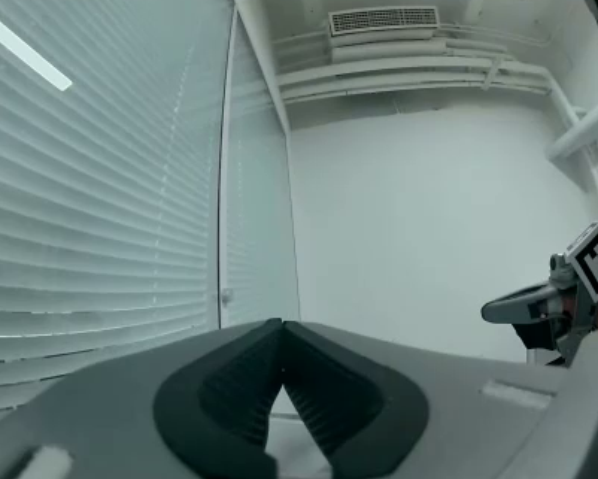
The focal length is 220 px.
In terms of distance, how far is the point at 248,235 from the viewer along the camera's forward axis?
0.701m

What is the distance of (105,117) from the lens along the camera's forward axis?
212 millimetres

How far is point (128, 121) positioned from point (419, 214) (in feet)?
6.370

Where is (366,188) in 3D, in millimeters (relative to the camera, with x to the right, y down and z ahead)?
(569, -419, 1829)

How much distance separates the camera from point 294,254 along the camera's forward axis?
64.07 inches

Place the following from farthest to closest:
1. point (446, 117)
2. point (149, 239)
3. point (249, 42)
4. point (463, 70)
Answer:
point (446, 117), point (463, 70), point (249, 42), point (149, 239)

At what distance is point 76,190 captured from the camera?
0.604ft

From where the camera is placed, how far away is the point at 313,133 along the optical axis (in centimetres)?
200.8

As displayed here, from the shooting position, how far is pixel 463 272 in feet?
5.344

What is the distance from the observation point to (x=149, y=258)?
30.5cm

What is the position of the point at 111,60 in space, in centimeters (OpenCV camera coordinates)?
(-27.1, -25.6, 19.9)

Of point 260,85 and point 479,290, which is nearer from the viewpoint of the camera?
point 260,85

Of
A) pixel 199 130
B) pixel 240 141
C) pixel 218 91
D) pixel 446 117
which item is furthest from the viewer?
pixel 446 117

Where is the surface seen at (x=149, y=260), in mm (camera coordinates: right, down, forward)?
(-228, 37, 305)

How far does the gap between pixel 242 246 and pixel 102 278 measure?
43.3 cm

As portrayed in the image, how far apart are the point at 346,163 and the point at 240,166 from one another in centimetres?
142.7

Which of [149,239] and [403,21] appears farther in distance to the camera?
[403,21]

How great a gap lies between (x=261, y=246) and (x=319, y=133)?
1.601 m

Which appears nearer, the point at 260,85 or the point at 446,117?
the point at 260,85

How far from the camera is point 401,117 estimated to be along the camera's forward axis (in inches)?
76.24

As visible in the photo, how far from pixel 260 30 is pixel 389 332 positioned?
2.307 m

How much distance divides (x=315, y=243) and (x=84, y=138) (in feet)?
5.335

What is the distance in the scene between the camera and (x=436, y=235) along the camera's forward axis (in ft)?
5.570
